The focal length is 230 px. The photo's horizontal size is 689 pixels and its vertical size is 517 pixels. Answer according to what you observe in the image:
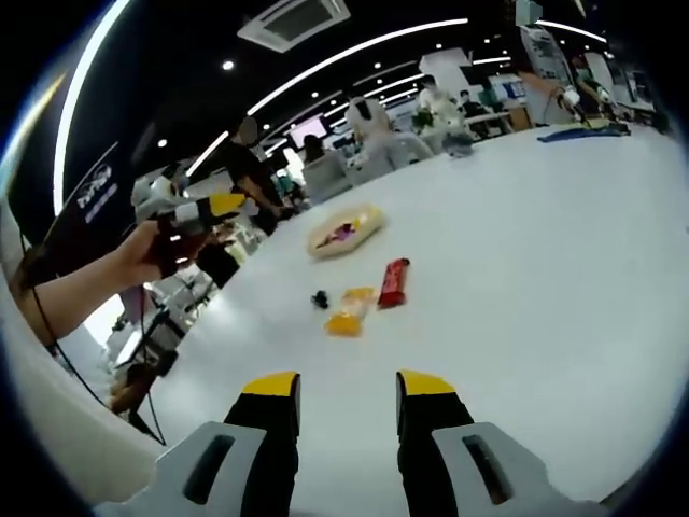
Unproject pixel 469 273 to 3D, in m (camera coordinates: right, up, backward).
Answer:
(0.146, -0.007, -0.247)

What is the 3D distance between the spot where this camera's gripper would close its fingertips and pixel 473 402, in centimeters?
9.5

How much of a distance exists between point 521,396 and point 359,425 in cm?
13.3

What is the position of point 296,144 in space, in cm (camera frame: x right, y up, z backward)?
(-68.9, 163.1, -267.7)

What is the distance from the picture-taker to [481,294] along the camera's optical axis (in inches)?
8.32

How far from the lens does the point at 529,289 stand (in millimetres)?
178

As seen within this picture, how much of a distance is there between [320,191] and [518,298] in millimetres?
2244

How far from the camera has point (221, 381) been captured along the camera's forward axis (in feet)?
0.971

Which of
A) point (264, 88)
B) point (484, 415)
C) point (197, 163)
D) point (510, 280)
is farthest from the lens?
point (197, 163)

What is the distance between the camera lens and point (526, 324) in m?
0.152

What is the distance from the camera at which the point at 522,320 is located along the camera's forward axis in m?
0.159

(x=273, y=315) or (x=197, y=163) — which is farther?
(x=197, y=163)

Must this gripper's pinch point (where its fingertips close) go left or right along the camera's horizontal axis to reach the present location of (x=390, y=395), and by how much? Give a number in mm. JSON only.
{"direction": "right", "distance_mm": 25}

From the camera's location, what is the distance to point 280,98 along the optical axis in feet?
12.303

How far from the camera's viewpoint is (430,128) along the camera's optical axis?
249.0 cm

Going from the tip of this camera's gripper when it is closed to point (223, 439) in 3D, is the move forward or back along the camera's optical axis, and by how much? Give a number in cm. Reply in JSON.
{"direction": "back", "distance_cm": 7.9}

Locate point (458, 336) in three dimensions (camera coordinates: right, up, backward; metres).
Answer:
(0.102, -0.065, -0.189)

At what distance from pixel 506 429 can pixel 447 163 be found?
85.0cm

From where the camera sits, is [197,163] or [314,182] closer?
[314,182]

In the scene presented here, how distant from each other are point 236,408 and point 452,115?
3.958m

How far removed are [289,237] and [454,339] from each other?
796 millimetres

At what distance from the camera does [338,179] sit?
230.8cm

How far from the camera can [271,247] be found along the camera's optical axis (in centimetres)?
90.3

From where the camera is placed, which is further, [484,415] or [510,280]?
[510,280]

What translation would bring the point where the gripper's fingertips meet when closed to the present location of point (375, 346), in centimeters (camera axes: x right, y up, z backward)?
(1.7, -2.9, -10.4)

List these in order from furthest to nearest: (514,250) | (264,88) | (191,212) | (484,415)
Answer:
(264,88) > (191,212) > (514,250) > (484,415)

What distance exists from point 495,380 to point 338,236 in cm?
42.3
